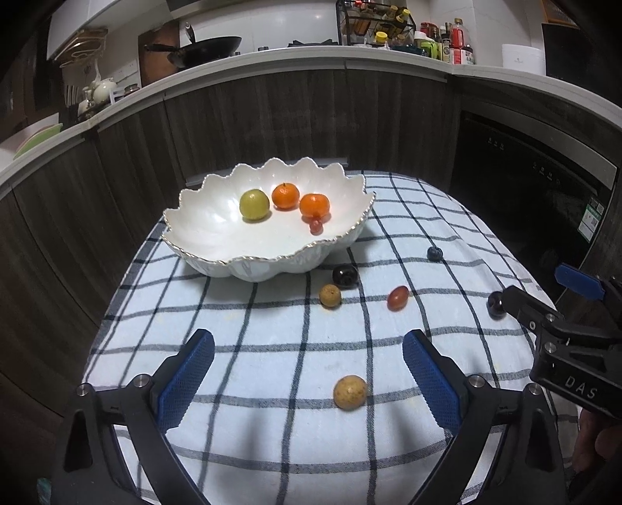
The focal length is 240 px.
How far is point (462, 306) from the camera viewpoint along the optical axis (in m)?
0.219

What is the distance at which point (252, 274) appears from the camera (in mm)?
219

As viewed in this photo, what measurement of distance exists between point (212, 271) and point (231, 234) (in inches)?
4.93

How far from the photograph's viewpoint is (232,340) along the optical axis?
217 millimetres

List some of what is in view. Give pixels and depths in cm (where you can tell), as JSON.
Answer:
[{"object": "white scalloped bowl", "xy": [195, 236], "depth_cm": 31.5}, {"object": "wok", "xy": [210, 48]}, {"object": "red grape tomato", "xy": [397, 299], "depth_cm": 22.6}, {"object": "blueberry", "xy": [434, 253], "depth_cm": 27.1}, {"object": "dark cherry", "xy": [345, 276], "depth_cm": 25.0}, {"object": "small red fruit", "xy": [316, 225], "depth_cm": 31.9}]

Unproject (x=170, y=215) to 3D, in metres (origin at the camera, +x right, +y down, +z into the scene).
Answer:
(-0.189, -0.068, 0.286)

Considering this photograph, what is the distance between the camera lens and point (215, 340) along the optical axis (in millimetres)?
217

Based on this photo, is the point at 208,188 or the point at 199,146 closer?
the point at 208,188

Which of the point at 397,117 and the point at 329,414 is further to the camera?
the point at 397,117

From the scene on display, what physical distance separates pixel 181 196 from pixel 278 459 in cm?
35.8

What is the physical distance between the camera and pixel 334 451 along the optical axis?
13.4 cm

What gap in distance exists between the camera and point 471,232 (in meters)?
0.311

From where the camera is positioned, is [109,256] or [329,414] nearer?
[329,414]

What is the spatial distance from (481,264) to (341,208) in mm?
216

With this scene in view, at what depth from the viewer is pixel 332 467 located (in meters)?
0.124

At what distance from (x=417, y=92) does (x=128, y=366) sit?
950 mm

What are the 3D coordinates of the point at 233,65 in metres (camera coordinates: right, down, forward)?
(-0.218, -0.582, 0.490)

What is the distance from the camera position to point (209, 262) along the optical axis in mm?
215
